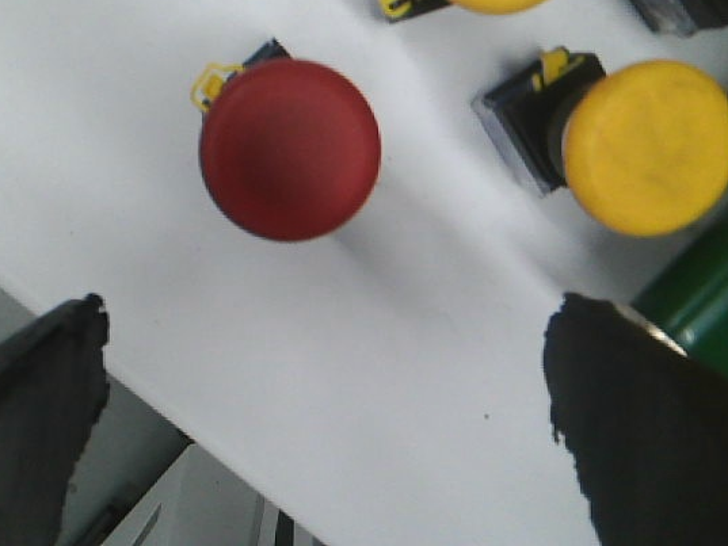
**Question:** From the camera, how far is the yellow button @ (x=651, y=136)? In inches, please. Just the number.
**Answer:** 6

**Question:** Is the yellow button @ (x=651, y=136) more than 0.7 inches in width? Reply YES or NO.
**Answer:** YES.

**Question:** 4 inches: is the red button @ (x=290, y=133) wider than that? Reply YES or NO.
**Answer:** NO.

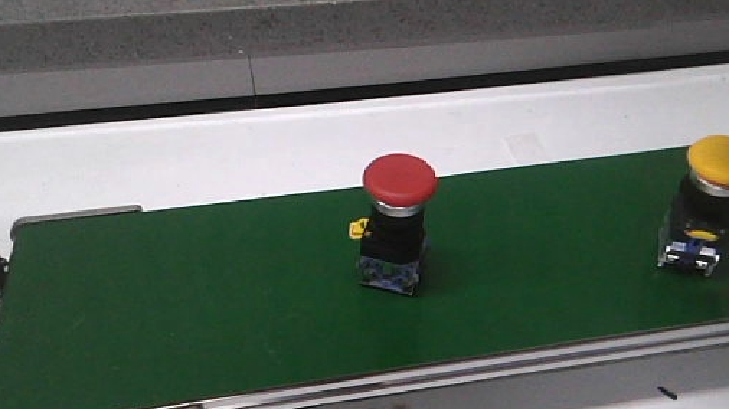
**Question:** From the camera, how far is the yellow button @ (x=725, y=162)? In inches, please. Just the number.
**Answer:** 14

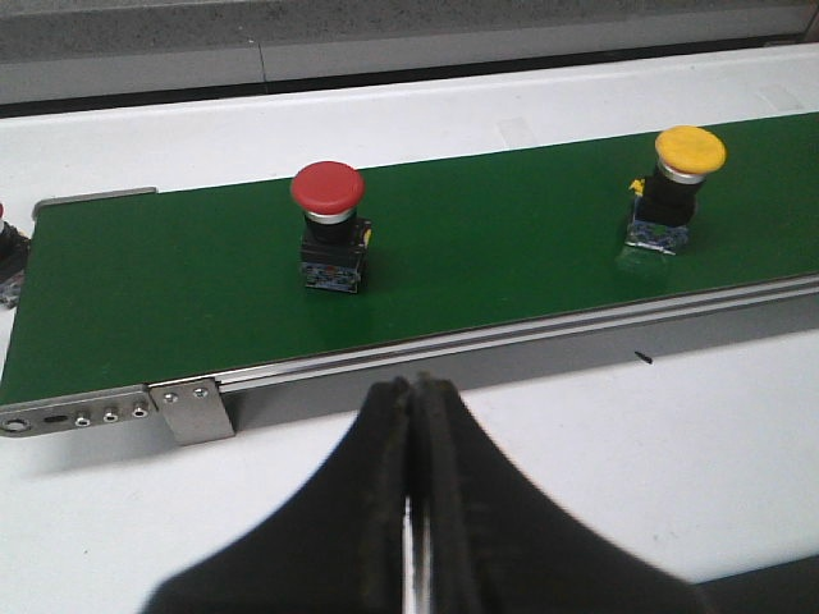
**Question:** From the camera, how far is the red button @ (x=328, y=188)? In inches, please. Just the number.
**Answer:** 13

